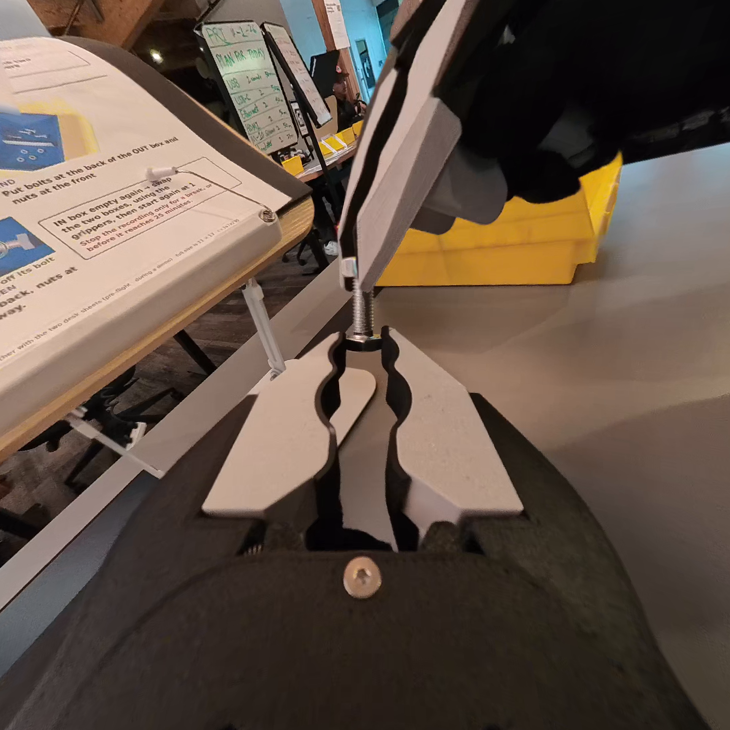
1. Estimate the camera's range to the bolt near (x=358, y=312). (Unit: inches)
5.4 in
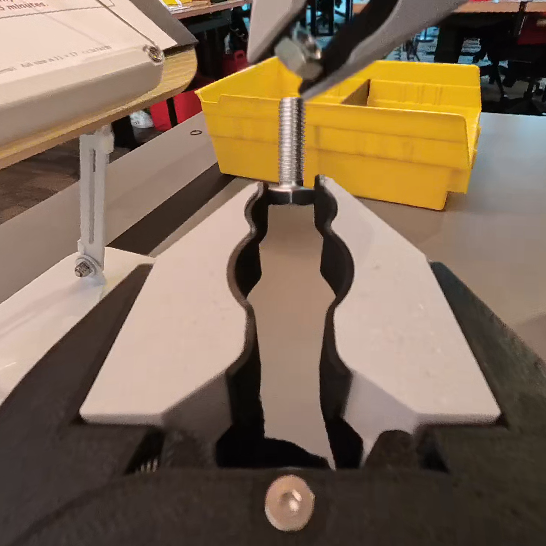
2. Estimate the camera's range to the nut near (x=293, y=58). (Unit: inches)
4.7 in
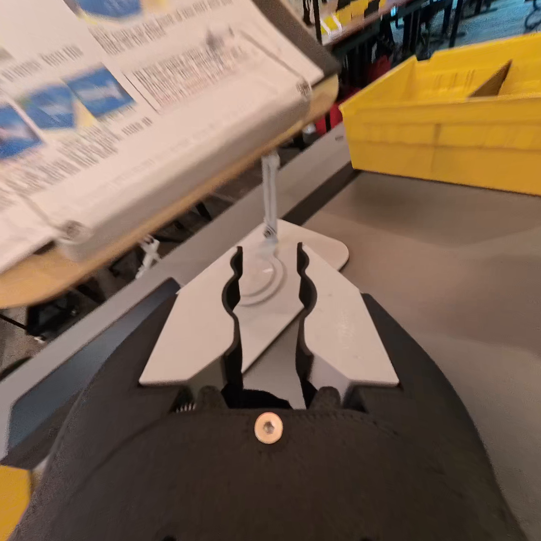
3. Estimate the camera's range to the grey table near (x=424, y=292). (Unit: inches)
8.9 in
